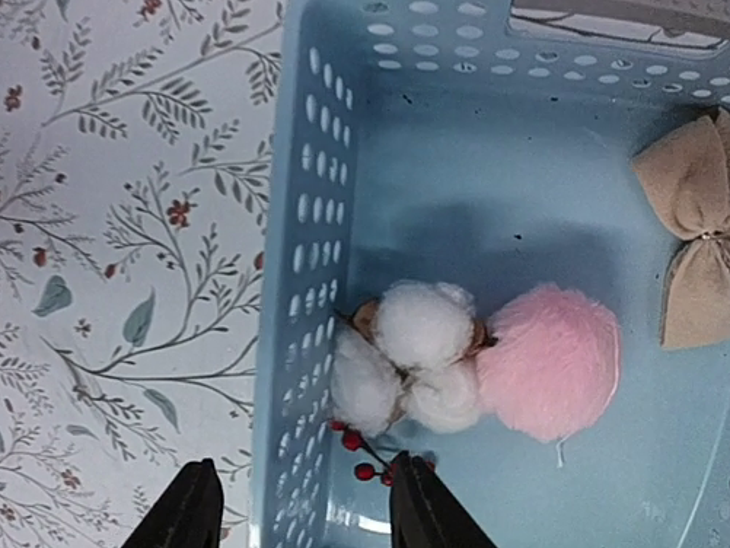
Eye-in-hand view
Prompt: Turn the image a quarter turn counterclockwise. Which of the pink pompom or the burlap bow would then be further right?
Response: the pink pompom

Prompt: Would nudging the pink pompom rightward in the camera's view give it more room from the burlap bow?
Response: no

Prompt: Which way does the burlap bow slide in the picture if it's pulled away from the pink pompom, right or left?
Response: right

